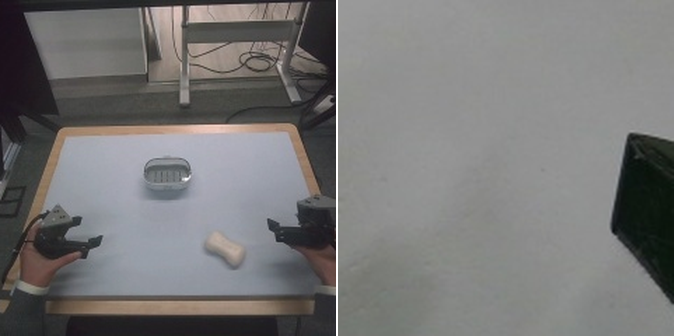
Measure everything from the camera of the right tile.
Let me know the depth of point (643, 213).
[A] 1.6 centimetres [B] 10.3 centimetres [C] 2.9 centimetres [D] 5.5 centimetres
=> B
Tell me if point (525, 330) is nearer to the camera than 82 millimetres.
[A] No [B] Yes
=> A
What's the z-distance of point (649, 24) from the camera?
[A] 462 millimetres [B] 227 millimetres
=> B
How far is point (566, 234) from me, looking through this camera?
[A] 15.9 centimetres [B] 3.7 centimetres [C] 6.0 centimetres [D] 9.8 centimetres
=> A
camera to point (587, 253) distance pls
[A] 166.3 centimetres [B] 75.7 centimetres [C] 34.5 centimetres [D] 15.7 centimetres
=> D
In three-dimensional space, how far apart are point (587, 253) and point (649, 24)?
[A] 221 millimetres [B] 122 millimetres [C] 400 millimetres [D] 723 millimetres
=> B
